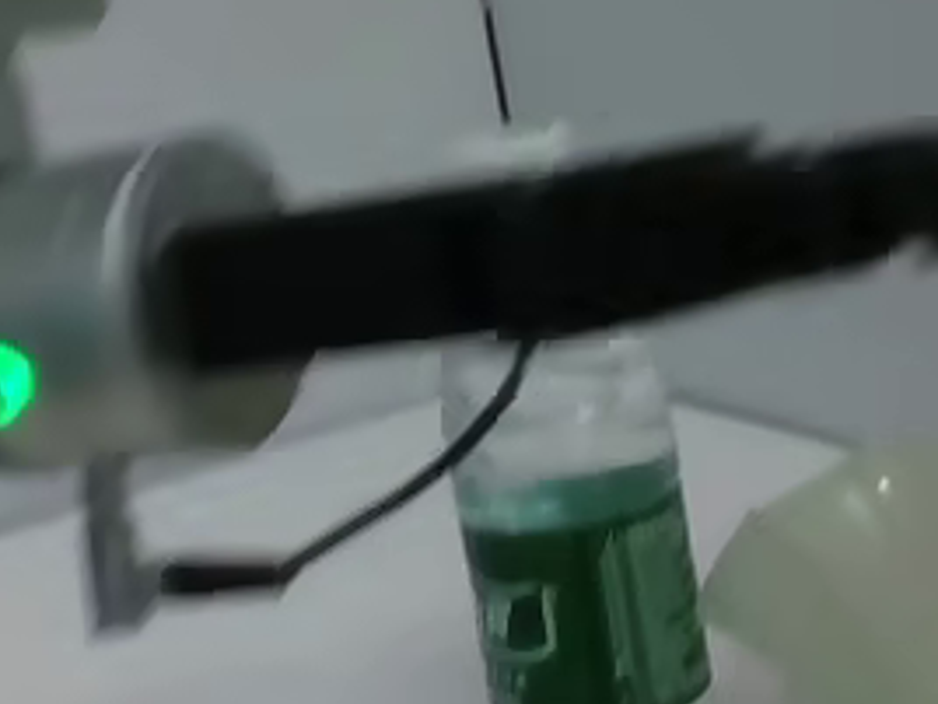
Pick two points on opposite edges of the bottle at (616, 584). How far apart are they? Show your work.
Actual span ≈ 5.6 cm
Edge pixels: (477, 607), (695, 572)
Span in the image = √((695 − 477)² + (607 − 572)²) = 221 px
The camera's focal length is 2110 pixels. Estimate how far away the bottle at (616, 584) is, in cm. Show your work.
Distance from the camera = focal length × actual span ÷ span in the image = 2110 × 5.6 ÷ 221 = 53.5 cm
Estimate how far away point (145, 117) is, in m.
0.944
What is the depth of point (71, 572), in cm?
84.1
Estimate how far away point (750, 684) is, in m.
0.623
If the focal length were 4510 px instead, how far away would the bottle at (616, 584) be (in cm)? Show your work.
Distance from the camera = focal length × actual span ÷ span in the image = 4510 × 5.6 ÷ 221 = 114.3 cm
